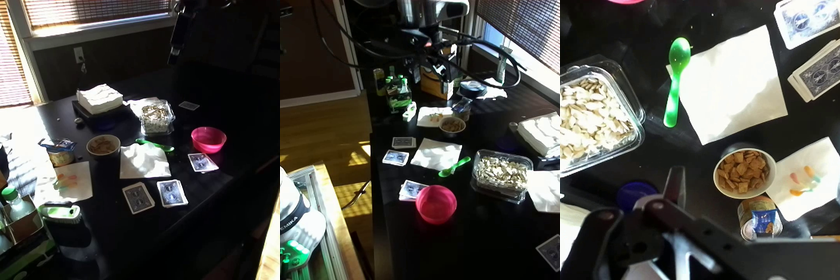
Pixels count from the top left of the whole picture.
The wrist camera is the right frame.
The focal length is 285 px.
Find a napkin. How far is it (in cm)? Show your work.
Location: (730, 89)
Edge pixels: (682, 103), (776, 69)
Apparent span = √((776 - 682)² + (103 - 69)²) = 100 px
Actual span ≈ 16.7 cm
Distance = focal length · actual span / apparent span = 285 · 16.7 / 100 = 47.6 cm
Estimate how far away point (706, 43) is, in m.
0.44
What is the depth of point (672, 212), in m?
0.11
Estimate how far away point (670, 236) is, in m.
0.10
